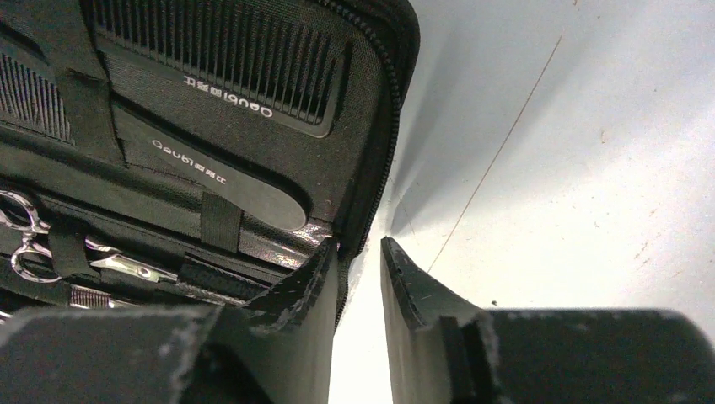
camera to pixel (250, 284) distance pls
Approx. 0.171 meters.
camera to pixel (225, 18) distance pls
Approx. 0.104 meters.
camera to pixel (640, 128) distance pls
Approx. 0.113 meters.
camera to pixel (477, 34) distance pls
Approx. 0.108 meters.
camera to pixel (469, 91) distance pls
Approx. 0.117 meters.
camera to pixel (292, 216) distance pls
Approx. 0.142 meters.
